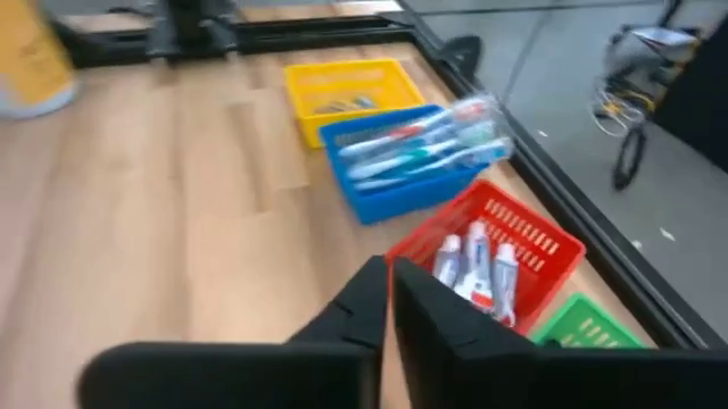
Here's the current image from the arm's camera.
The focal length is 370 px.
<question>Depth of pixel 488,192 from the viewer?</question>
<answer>About 36.1 centimetres.</answer>
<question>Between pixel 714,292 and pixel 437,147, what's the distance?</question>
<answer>I'd say 165.5 centimetres.</answer>
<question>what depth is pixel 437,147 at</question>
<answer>I'd estimate 38.7 centimetres.</answer>
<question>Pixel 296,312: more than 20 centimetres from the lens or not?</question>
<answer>yes</answer>
